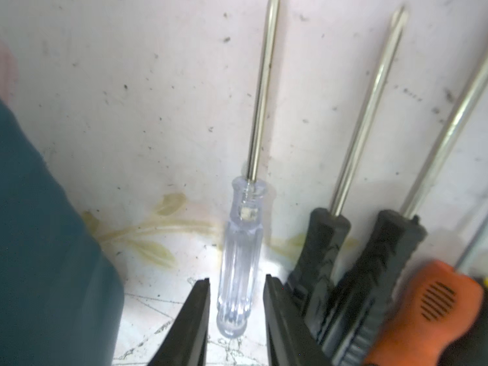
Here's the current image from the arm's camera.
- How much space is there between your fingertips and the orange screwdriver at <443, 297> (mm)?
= 78
